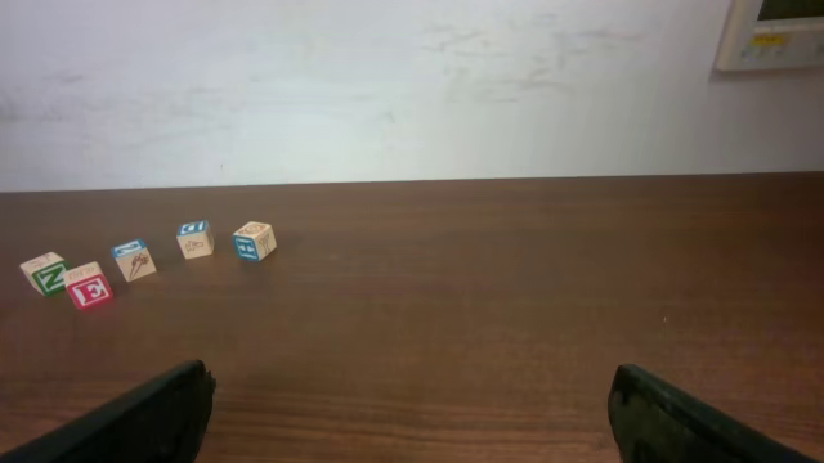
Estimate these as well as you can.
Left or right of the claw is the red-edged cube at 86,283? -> left
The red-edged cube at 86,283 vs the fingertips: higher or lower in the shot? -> higher
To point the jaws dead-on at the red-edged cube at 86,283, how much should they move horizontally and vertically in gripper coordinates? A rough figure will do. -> left by 31 centimeters and down by 14 centimeters
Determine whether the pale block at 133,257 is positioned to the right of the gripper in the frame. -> no
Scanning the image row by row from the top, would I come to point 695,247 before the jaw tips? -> yes
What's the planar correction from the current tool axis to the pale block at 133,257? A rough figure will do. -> left by 29 centimeters and down by 14 centimeters
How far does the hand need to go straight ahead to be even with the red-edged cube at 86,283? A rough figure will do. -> 27 centimeters
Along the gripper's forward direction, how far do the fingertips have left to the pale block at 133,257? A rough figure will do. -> 31 centimeters
